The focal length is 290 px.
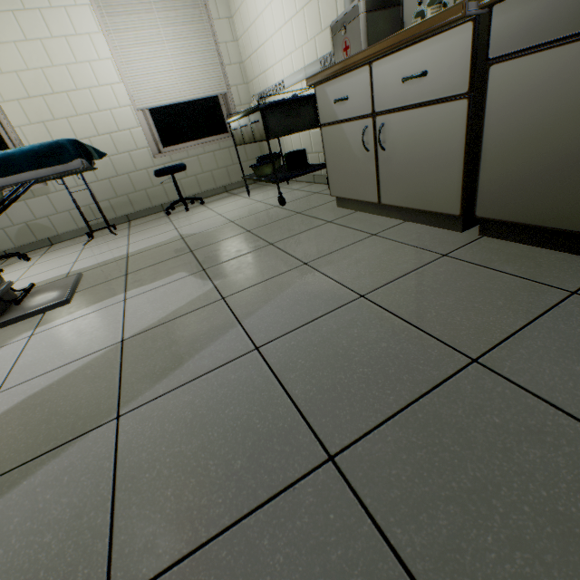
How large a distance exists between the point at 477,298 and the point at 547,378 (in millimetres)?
384

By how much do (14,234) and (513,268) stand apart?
5153 mm

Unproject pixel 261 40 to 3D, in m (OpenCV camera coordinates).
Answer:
(-0.35, -3.03, 3.52)

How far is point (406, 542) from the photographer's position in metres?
0.53

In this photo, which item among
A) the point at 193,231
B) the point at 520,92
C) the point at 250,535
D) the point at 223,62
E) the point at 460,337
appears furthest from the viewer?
the point at 223,62

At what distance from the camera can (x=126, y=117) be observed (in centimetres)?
380

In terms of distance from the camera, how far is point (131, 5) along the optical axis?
11.3 ft

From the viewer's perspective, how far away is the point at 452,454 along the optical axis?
0.64 metres

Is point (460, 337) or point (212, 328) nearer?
point (460, 337)

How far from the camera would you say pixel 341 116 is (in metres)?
1.98

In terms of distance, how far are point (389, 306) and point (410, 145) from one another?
39.5 inches

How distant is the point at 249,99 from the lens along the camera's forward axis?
14.3 feet

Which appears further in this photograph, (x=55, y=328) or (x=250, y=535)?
(x=55, y=328)

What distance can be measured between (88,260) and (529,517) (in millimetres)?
3350

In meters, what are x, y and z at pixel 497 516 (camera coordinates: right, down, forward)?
(0.38, 0.41, 0.53)

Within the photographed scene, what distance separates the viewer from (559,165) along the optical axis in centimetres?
107

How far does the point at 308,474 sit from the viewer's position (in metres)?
0.67

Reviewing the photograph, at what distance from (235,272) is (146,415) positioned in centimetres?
100

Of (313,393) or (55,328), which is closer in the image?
(313,393)

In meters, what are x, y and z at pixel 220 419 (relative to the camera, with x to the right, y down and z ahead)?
(-0.20, 0.38, 0.85)

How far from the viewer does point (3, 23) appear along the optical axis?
3.08 m

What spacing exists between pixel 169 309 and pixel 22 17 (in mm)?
4094

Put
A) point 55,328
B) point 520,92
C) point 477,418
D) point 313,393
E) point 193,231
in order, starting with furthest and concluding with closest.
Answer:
point 193,231, point 55,328, point 520,92, point 313,393, point 477,418
